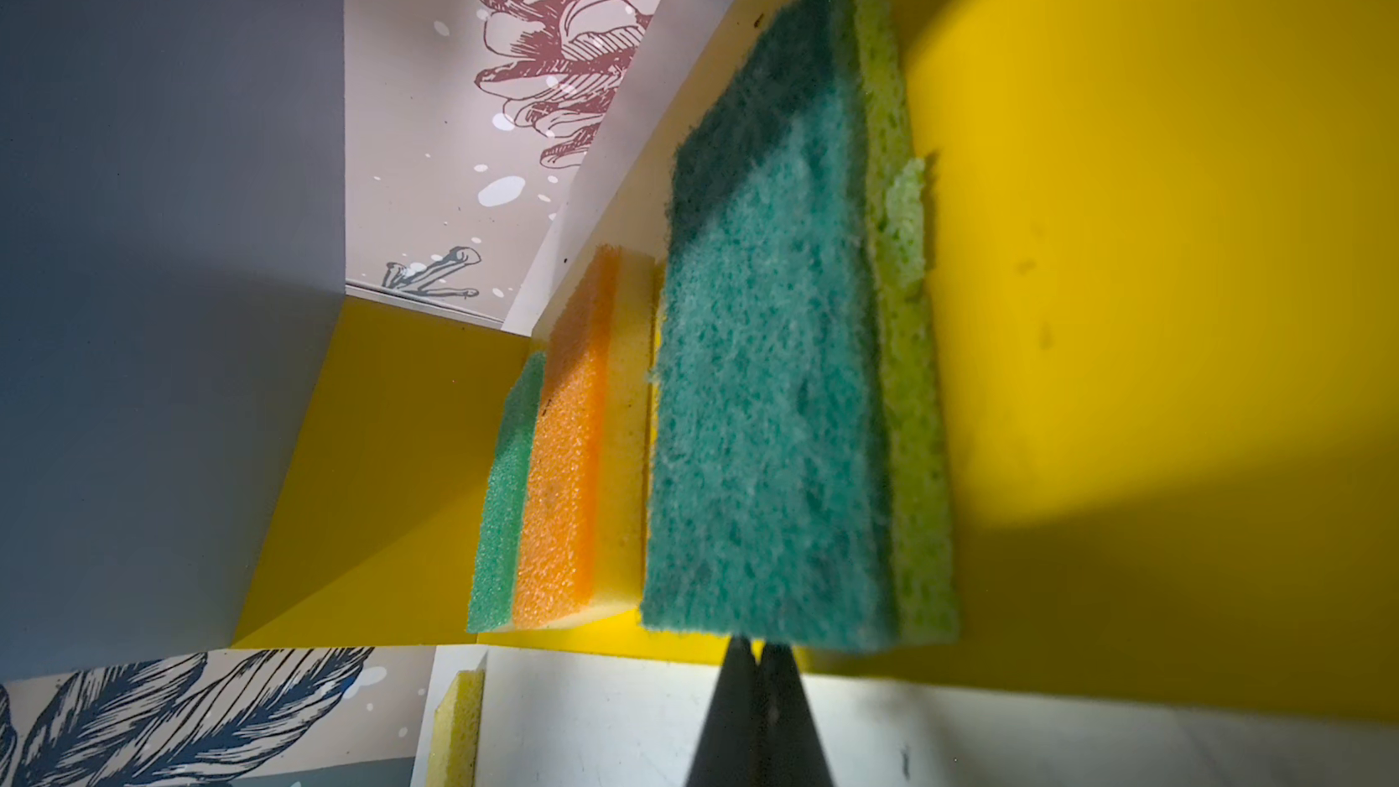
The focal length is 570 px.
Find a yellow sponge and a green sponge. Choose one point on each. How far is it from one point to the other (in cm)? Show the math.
Yellow sponge: pixel (456, 723), depth ≈ 35.0 cm
Green sponge: pixel (512, 454), depth ≈ 27.0 cm
Offset across the image ≈ 18.5 cm
Depth offset = 35.0 − 27.0 = 8.0 cm
Straight-line distance = √(offset across the image² + depth offset²) = √(18.5² + 8.0²) = 20.2 cm
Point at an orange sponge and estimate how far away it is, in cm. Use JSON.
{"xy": [579, 569], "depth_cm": 15.8}
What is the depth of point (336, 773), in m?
0.567
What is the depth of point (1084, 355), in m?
0.070
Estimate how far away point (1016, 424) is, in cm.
7.6
